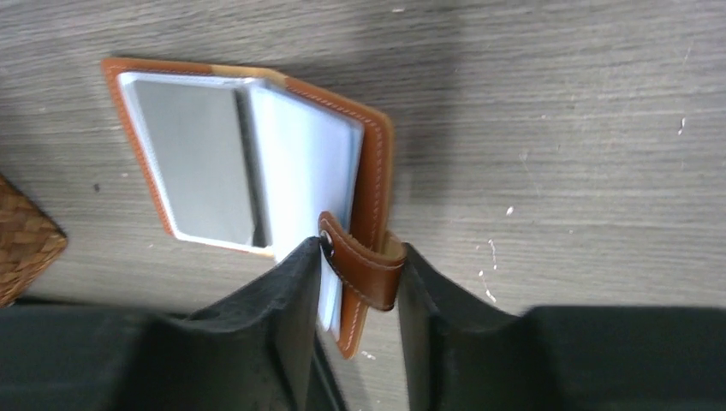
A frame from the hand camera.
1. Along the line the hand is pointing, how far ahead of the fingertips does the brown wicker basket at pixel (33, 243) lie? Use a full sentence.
Along the gripper's pointing direction, the brown wicker basket at pixel (33, 243) lies ahead of the fingertips by 5.4 cm.
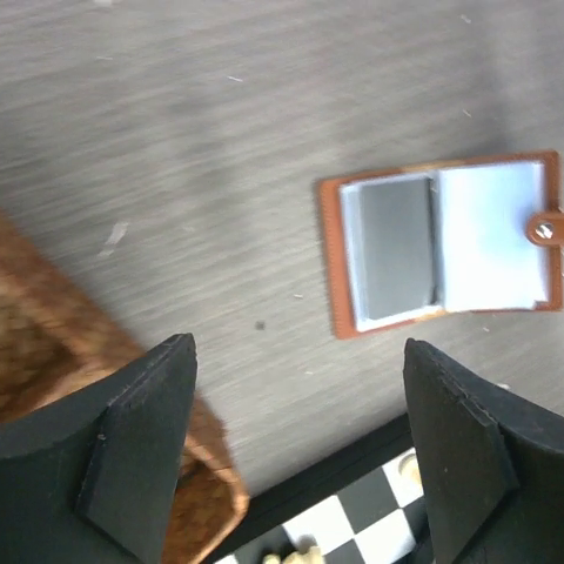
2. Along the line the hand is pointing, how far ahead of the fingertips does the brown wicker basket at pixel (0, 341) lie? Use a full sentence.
Along the gripper's pointing direction, the brown wicker basket at pixel (0, 341) lies ahead of the fingertips by 6.8 cm.
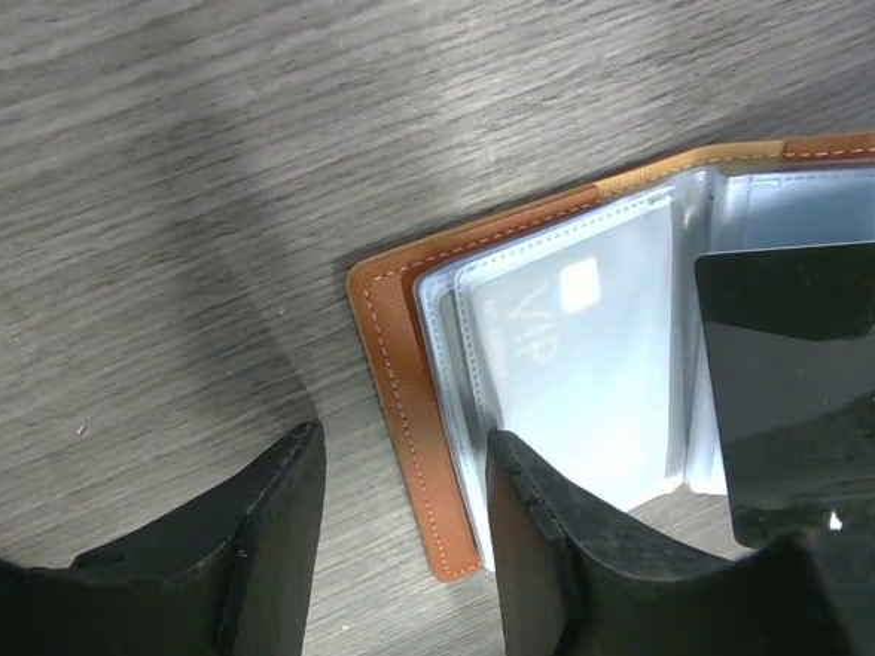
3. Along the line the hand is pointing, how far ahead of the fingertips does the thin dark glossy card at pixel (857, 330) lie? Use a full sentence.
Along the gripper's pointing direction, the thin dark glossy card at pixel (857, 330) lies ahead of the fingertips by 0.6 cm.
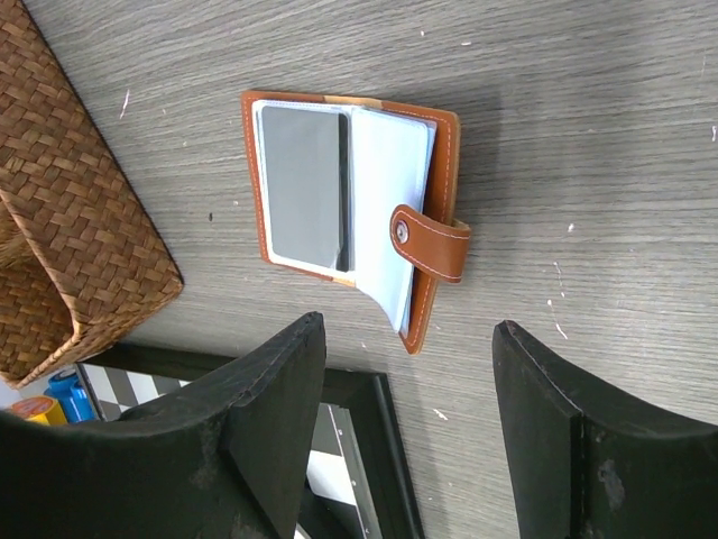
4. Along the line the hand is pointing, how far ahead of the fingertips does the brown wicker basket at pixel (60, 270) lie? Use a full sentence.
Along the gripper's pointing direction, the brown wicker basket at pixel (60, 270) lies ahead of the fingertips by 11.3 cm.
